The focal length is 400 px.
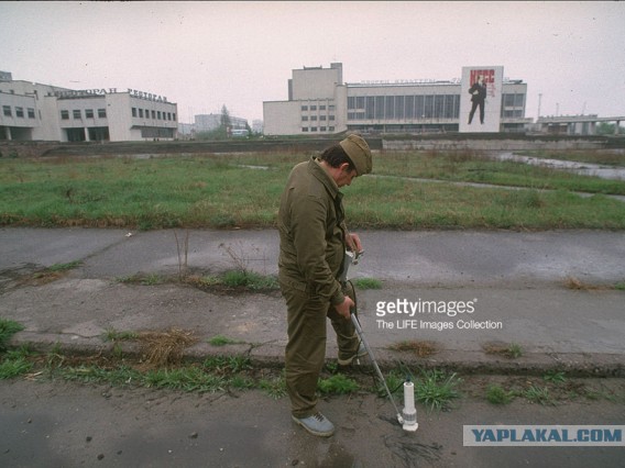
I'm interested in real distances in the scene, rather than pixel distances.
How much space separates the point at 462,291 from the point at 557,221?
4031 mm

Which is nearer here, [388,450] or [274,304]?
[388,450]

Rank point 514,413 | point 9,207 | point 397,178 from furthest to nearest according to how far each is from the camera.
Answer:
point 397,178
point 9,207
point 514,413

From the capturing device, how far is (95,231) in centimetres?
749

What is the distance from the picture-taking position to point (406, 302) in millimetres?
4383

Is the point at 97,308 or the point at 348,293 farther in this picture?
the point at 97,308

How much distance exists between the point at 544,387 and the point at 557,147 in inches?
1577

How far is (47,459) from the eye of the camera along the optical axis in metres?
2.30

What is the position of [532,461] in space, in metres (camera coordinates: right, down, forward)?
(1.24, 1.30, 2.35)

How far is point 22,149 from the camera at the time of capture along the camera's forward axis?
122 feet

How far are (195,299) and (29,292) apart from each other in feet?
6.72

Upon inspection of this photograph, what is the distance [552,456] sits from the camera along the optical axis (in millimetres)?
2390

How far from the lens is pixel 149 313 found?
4.09 m

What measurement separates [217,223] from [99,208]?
3.09 metres

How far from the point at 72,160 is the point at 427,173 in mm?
25474

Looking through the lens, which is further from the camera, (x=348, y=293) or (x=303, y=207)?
(x=348, y=293)

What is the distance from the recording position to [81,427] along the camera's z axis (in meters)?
2.57

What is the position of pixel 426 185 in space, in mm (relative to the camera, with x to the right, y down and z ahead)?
(3421, -1478, 12334)

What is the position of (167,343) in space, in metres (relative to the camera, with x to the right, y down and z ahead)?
(-1.24, 0.94, 3.42)

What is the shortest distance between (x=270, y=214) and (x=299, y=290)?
5523 mm

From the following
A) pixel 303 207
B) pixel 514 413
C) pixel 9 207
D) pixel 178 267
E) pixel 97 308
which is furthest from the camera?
pixel 9 207

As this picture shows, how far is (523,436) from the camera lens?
2.54 m

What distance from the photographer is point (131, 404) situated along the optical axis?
111 inches
